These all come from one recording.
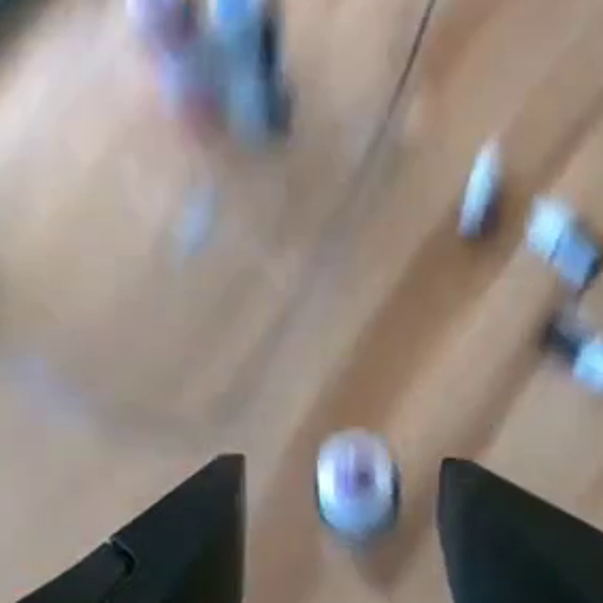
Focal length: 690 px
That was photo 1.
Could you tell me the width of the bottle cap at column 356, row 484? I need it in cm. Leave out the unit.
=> 4.1
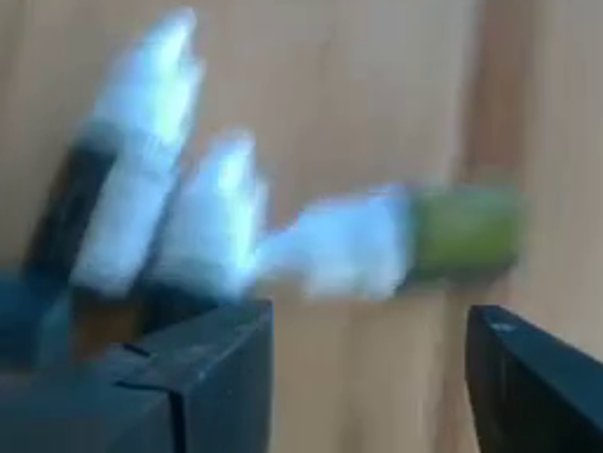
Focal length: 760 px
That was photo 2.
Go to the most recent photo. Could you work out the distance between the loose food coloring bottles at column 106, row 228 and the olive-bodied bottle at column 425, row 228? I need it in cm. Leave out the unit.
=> 5.8
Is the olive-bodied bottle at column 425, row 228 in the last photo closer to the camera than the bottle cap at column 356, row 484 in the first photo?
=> yes
